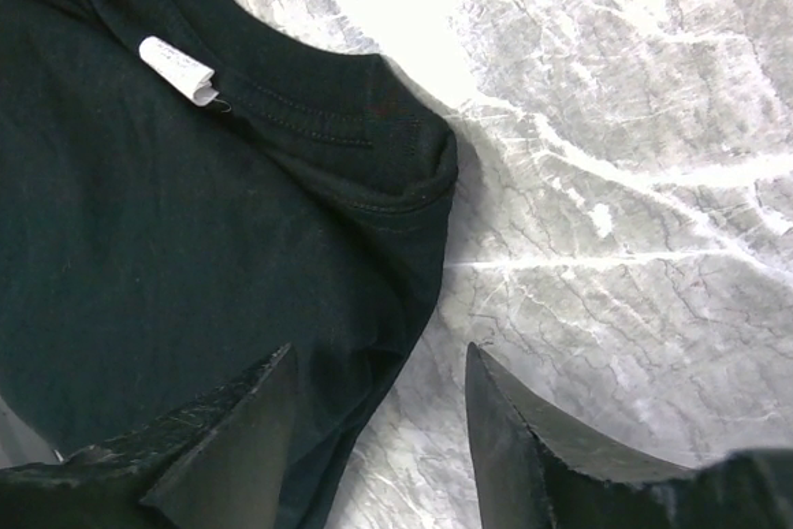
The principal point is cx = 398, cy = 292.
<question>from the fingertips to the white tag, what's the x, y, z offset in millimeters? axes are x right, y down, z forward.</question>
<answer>(-67, -93, 30)</answer>
